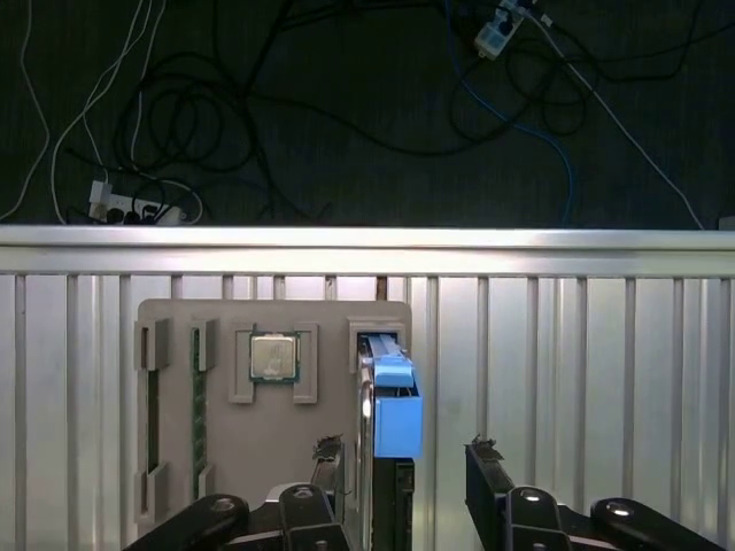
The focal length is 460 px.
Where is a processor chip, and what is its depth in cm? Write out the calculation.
Position in the image: (271, 350)
Edge pixels: (273, 334), (273, 380)
Span in the image = 380 - 334 = 46 px
Physical span ~ 3.4 cm
Depth = focal length * physical span / span in the image = 460 * 3.4 / 46 = 34.0 cm
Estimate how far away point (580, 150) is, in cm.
117.7
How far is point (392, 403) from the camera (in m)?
0.195
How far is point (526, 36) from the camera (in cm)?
116.5
